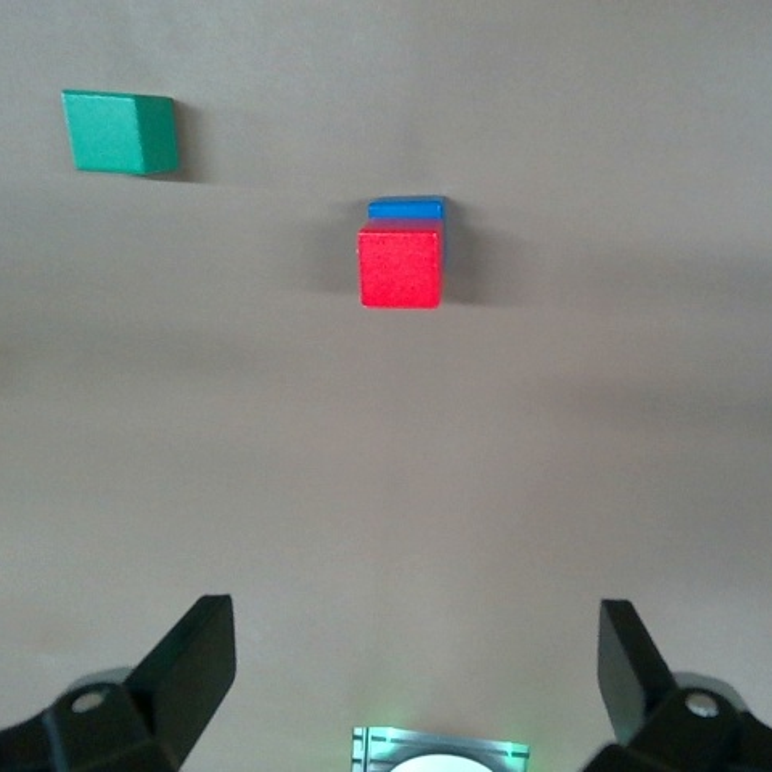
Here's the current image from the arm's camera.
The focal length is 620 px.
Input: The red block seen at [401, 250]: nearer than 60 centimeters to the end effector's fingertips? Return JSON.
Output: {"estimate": true}
